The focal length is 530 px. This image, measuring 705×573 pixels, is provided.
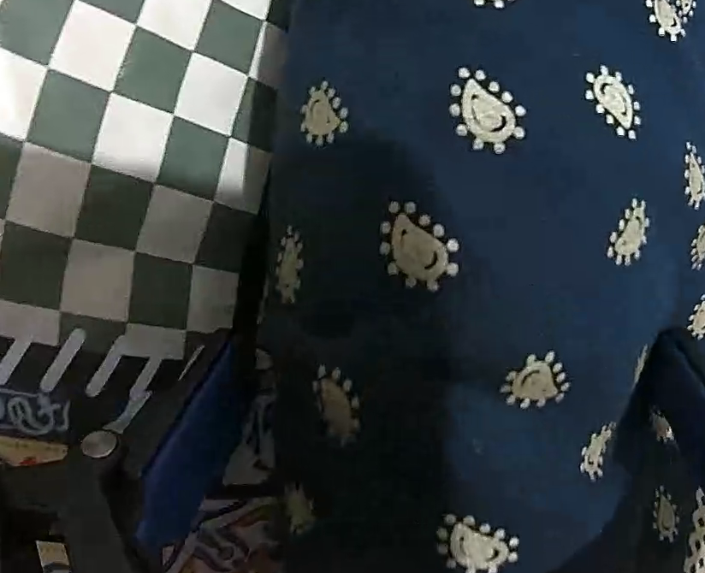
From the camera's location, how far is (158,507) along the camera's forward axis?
74 mm

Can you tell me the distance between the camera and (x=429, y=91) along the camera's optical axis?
0.245ft

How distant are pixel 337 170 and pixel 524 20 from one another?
0.039m

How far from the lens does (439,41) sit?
0.245 ft

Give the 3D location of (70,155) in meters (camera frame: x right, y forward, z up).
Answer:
(-0.054, 0.087, 0.022)

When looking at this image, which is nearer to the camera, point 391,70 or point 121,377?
point 391,70

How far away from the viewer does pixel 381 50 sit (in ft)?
0.253

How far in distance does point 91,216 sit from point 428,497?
0.078 metres

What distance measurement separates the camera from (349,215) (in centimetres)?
8.0

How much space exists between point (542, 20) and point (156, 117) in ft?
0.247

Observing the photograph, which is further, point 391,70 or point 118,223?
point 118,223

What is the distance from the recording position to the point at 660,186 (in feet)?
0.268

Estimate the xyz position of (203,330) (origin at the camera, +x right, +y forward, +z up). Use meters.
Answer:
(-0.034, 0.115, -0.011)

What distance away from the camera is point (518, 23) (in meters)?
0.074

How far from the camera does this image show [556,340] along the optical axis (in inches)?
2.99

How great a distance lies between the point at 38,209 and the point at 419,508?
0.271 feet

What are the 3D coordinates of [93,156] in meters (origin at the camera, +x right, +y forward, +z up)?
(-0.051, 0.090, 0.022)

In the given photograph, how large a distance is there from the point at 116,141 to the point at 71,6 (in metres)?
0.029

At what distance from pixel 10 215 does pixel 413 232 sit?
7.3cm

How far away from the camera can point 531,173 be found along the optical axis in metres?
0.074

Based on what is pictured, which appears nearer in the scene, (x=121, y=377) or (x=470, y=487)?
(x=470, y=487)
